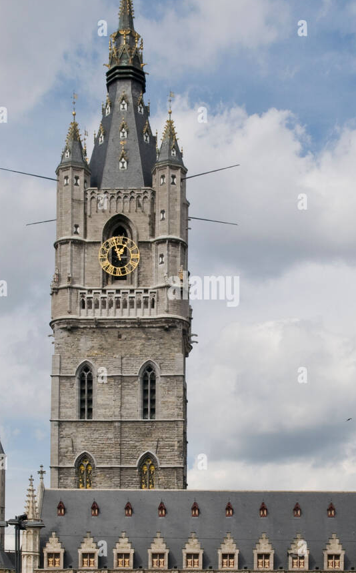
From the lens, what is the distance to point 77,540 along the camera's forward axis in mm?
74120

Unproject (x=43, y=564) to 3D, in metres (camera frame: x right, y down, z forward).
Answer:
(-8.98, 18.53, 73.00)

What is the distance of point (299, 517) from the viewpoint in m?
75.2

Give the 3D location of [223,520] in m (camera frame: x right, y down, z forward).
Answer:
(3.14, 16.14, 75.36)

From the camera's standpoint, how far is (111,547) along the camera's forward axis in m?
73.9

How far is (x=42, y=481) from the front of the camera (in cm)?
7760

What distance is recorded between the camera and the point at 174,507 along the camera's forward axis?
2996 inches

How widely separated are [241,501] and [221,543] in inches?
153

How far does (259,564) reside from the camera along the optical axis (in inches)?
2861

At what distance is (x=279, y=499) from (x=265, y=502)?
3.51 feet

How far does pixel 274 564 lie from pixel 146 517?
935 cm

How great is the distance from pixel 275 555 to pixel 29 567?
16362 mm

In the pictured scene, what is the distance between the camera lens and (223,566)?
7272cm

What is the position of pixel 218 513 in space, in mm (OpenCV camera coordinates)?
(2788, 15713, 75755)

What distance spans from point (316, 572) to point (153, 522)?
1160cm

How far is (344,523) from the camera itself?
74725 mm

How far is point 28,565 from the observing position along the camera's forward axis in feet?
239

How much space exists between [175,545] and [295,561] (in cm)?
817
